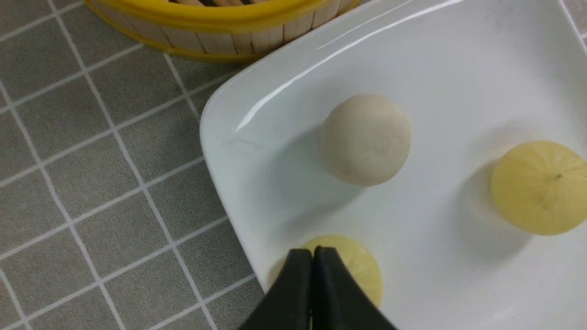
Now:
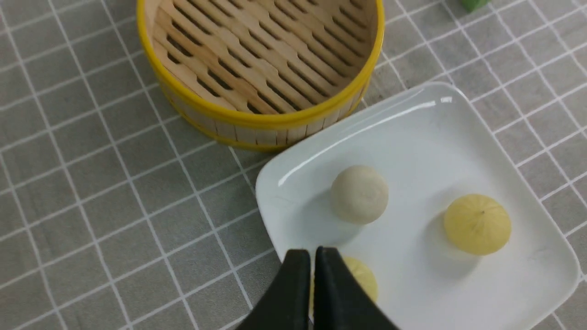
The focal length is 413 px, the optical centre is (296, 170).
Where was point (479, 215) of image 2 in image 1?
[552, 180]
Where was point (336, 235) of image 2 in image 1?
[326, 199]
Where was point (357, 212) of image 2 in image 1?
[360, 173]
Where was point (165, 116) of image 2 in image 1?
[61, 3]
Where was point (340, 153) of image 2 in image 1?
[338, 69]
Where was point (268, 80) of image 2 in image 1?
out of view
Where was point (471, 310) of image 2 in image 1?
[514, 307]
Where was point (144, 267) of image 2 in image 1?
[41, 239]
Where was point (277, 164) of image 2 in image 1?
[236, 90]
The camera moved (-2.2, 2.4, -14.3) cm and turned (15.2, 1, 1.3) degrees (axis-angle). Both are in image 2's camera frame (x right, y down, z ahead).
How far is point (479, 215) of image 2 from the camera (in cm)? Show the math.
Same point in image 1: (552, 180)
Lens distortion: small
Without the rotation = (552, 180) rotated by (-15.2, -1, -1.3) degrees = (554, 286)
Shift in x = 554 - 479 = 75 px
Pixels from centre = 554 - 296 = 258 px
Depth = (focal length * move right - pixels from centre * move ahead) / shift = (413 * (-2.2) - 258 * (-14.3)) / 75 = (-908.6 - (-3689.4)) / 75 = 2780.8 / 75 = 37.1 cm
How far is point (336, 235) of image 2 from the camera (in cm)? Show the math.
Same point in image 1: (326, 199)
Lens distortion: small
Without the rotation = (326, 199) rotated by (-15.2, -1, -1.3) degrees = (322, 313)
Shift in y = 313 - 235 = 78 px
Pixels from centre = 313 - 170 = 143 px
Depth = (focal length * move down - pixels from centre * move ahead) / shift = (413 * 2.4 - 143 * (-14.3)) / 78 = (991.2 - (-2044.9)) / 78 = 3036.1 / 78 = 38.9 cm
